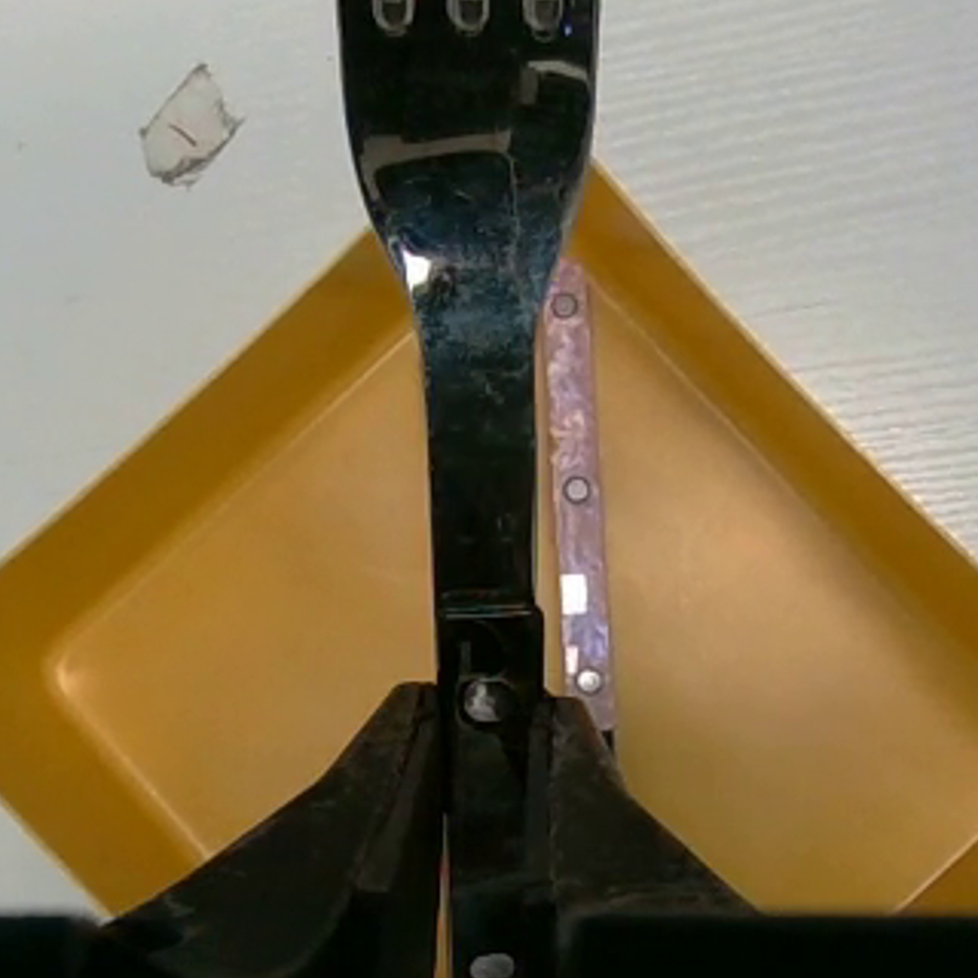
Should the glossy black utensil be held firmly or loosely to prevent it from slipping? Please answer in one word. Firmly
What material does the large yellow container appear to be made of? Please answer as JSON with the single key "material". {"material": "plastic"}
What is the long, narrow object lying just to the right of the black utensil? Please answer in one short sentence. It is a pinkish-purple handle with round rivets.
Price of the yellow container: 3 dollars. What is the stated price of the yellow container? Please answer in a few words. 3 dollars
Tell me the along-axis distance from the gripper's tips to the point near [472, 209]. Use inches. 0.9
